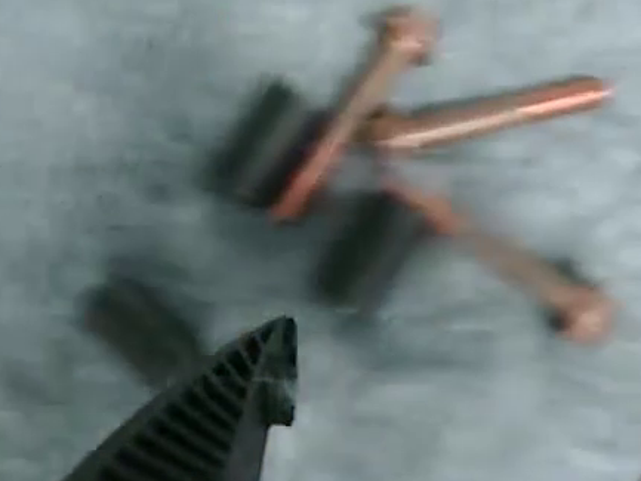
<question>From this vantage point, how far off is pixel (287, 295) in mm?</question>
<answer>192</answer>
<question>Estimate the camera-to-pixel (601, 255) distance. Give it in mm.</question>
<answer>190</answer>
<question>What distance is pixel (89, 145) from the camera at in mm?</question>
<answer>205</answer>
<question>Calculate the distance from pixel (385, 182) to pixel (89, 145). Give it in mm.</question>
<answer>90</answer>
